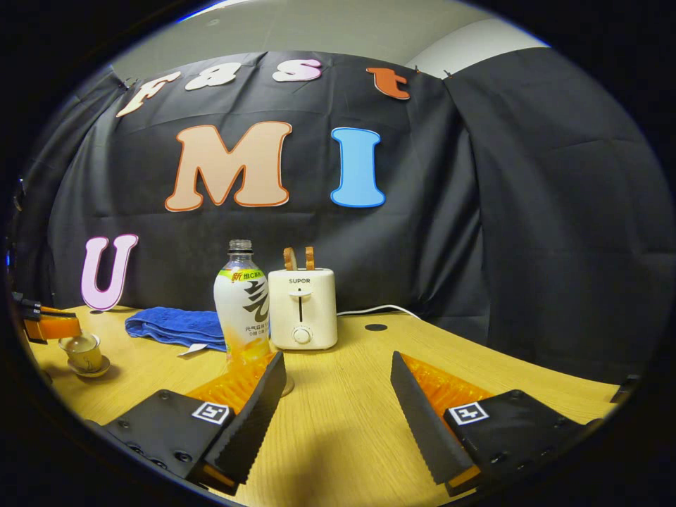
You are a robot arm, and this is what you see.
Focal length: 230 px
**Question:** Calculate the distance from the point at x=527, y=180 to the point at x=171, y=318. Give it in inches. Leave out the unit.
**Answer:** 41.7

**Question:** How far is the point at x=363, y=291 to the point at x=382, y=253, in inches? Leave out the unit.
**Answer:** 5.4

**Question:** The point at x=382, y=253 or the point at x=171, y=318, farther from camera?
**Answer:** point at x=382, y=253

